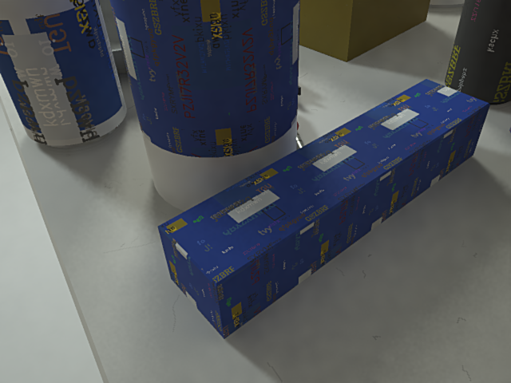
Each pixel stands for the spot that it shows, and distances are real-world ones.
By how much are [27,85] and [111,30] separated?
18.6 centimetres

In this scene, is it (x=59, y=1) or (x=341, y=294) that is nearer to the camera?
(x=341, y=294)

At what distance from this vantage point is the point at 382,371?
17.9cm

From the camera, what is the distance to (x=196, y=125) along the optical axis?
21.2 cm

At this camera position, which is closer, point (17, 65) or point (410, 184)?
point (410, 184)

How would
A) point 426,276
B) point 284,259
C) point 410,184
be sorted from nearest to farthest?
point 284,259 < point 426,276 < point 410,184

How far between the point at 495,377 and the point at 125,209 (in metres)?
0.19

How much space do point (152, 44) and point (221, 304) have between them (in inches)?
4.33

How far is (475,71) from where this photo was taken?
311 mm

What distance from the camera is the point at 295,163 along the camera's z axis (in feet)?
0.73

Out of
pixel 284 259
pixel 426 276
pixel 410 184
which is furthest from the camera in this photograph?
pixel 410 184

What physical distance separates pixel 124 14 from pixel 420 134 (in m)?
0.15

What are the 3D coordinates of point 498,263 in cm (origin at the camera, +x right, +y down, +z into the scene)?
(11.6, 3.4, 21.8)

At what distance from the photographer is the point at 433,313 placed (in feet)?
0.65

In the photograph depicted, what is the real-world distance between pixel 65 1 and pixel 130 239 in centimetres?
13.4

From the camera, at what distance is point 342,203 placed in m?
0.20

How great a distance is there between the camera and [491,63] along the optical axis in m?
0.30

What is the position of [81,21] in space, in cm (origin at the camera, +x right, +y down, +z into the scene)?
(-9.9, -9.7, 26.1)

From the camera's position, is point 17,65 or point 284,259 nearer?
point 284,259

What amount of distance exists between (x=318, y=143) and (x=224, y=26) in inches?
3.13

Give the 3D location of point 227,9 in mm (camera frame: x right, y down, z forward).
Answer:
(-11, -71, 178)

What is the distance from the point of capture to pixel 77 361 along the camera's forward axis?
107.7cm

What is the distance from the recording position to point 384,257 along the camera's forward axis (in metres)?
0.22
